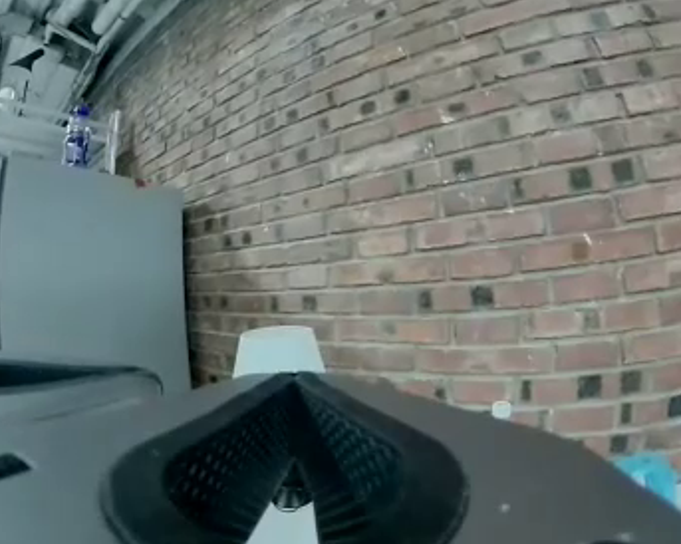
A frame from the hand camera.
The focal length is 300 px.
From where this photo was taken, how far away is the spot at pixel (427, 213)? Tell me briefly. Roughly 55.9 centimetres.
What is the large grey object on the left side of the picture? A grey cabinet.
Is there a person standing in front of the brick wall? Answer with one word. No
If you measured from the camera, would the spot at pixel (449, 122) or the spot at pixel (572, 193) be closer? Tell me briefly. The spot at pixel (572, 193) is closer to the camera.
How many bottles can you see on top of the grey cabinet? There is one bottle on top of the cabinet.
the depth at the brick wall at (562, 130)? Tell me briefly. Depth: 43.4 centimetres.
